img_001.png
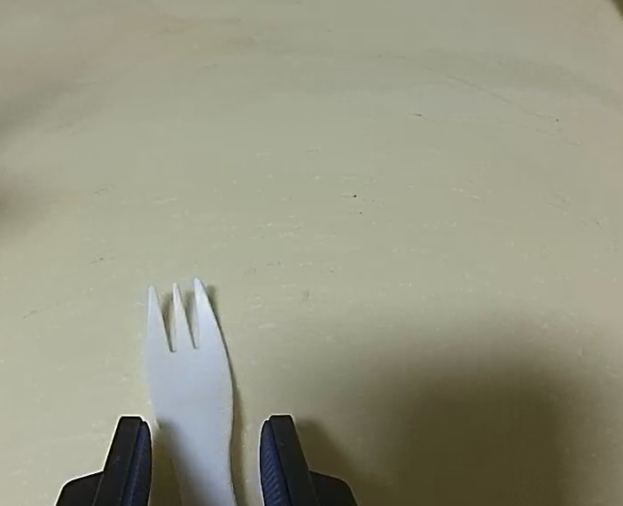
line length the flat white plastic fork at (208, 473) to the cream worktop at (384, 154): 135 millimetres
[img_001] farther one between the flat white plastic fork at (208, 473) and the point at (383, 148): the point at (383, 148)
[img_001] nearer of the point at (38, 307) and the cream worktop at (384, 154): the point at (38, 307)
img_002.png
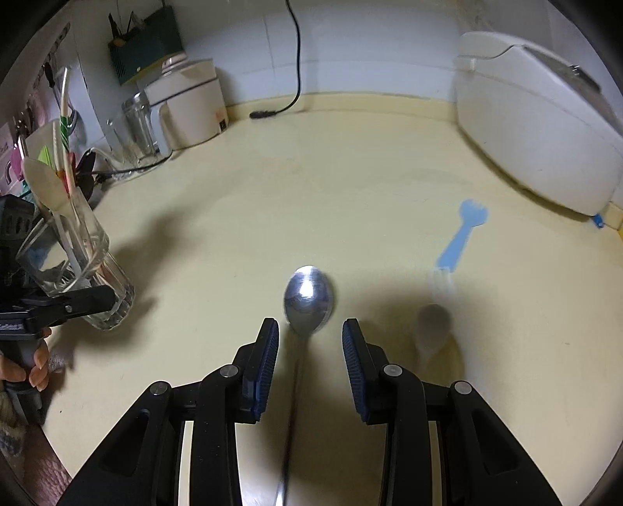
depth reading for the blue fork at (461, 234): 171 millimetres
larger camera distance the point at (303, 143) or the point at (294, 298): the point at (303, 143)
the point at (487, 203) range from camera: 192 millimetres
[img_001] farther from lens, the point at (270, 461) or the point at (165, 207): the point at (165, 207)
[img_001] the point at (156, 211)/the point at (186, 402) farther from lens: the point at (156, 211)
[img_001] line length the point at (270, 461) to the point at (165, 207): 112 millimetres
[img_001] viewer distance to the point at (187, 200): 189 millimetres
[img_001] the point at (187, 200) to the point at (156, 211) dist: 12 millimetres
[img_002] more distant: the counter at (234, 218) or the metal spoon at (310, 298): the counter
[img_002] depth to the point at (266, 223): 212 millimetres
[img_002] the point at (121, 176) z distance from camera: 400 millimetres
